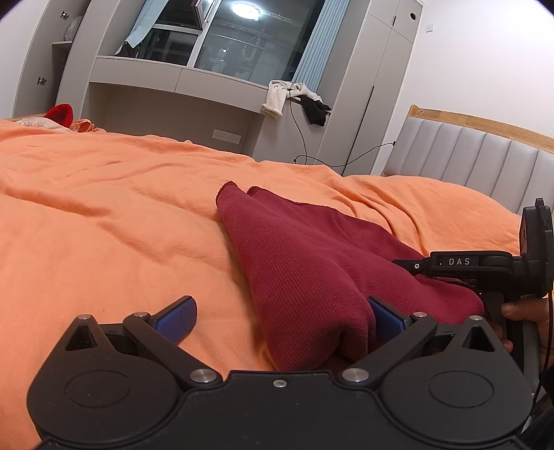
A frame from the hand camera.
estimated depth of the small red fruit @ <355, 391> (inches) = not in frame
